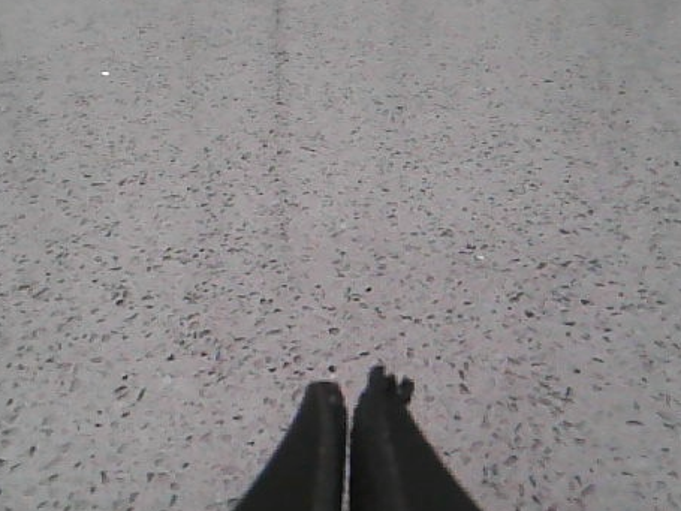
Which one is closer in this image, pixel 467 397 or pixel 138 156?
pixel 467 397

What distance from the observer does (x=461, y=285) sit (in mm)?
212

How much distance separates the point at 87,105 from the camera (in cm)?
30.6

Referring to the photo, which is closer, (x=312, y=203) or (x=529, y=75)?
(x=312, y=203)

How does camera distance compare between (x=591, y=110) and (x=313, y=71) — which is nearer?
(x=591, y=110)

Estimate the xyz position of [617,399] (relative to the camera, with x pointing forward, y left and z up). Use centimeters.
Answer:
(17.8, -6.6, -3.4)

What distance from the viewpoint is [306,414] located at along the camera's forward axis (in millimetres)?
100

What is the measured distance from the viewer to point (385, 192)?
0.828 ft

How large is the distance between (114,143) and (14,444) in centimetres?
14.1

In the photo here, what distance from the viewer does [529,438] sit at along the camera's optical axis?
0.169 meters

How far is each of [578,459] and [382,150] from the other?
14.5cm

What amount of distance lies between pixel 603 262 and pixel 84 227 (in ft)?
0.528

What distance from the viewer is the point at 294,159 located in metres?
0.270

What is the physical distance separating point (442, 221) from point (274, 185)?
60 millimetres

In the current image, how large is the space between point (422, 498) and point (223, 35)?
1.075 feet

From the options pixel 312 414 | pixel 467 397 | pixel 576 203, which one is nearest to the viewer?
pixel 312 414

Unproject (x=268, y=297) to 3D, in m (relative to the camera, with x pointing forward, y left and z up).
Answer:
(0.209, 0.020, -0.012)

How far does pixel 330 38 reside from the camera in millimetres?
370

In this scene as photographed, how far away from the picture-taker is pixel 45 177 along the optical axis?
0.853 ft

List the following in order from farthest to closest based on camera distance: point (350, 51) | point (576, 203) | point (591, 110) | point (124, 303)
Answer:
point (350, 51), point (591, 110), point (576, 203), point (124, 303)

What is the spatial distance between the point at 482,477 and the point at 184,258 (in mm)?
110

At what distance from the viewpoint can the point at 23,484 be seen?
16.1cm

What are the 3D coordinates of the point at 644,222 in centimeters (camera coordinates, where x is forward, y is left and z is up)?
(23.7, -9.8, 1.1)
